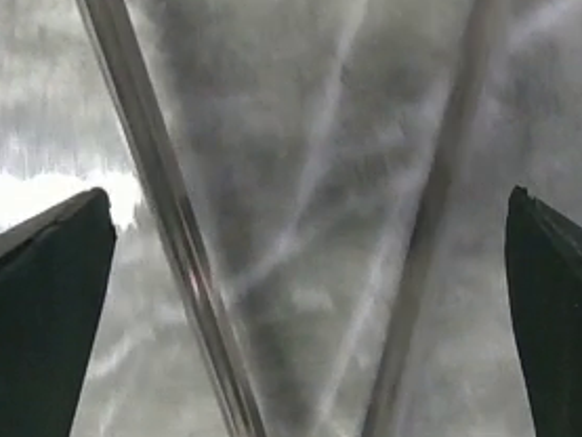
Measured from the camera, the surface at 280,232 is 0.178 meters away.
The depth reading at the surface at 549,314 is 0.118 meters.
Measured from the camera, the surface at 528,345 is 0.132 meters away.
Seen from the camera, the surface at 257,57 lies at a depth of 0.164 meters.
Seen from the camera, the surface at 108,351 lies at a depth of 0.192 meters.
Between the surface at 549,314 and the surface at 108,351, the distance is 0.108 meters.
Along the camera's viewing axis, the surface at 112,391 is 0.196 meters out.
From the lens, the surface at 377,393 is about 0.192 meters away.
